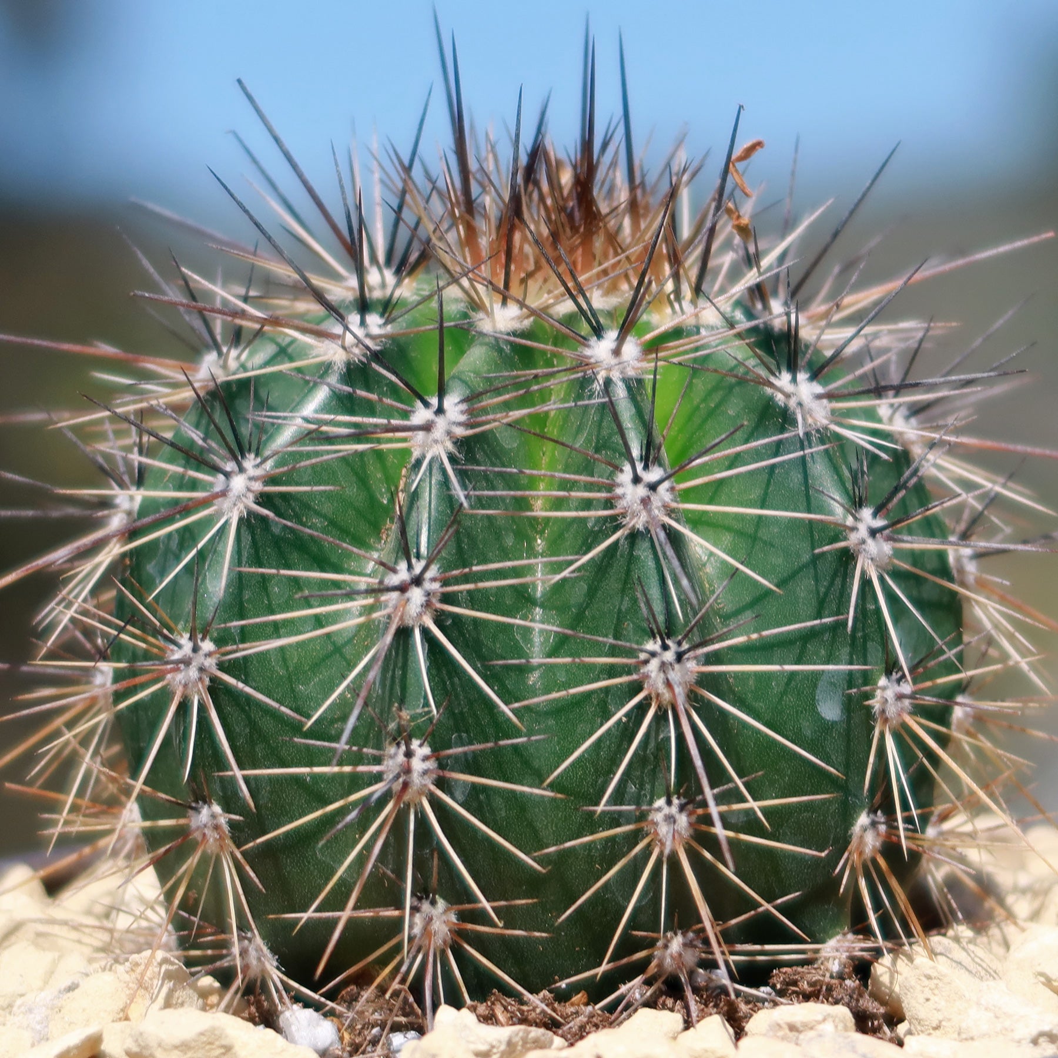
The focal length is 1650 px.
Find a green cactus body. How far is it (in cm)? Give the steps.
Pixel: (531, 599)
Edges: (64, 643), (1027, 547)
Span in pixels = sqrt((1027 - 64)^2 + (643 - 547)^2) = 968 px
Actual span: about 11.7 cm
Depth = focal length * actual span / span in pixels = 1650 * 11.7 / 968 = 19.9 cm
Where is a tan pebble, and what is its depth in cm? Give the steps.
Pixel: (800, 1021)
Edges: (746, 1025), (851, 1018)
Span in pixels = sqrt((851 - 746)^2 + (1025 - 1018)^2) = 105 px
Actual span: about 1.2 cm
Depth = focal length * actual span / span in pixels = 1650 * 1.2 / 105 = 18.9 cm
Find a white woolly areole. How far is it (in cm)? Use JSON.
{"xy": [665, 673], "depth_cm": 18.9}
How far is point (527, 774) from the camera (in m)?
0.191
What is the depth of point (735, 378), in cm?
20.2
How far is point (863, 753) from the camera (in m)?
0.202
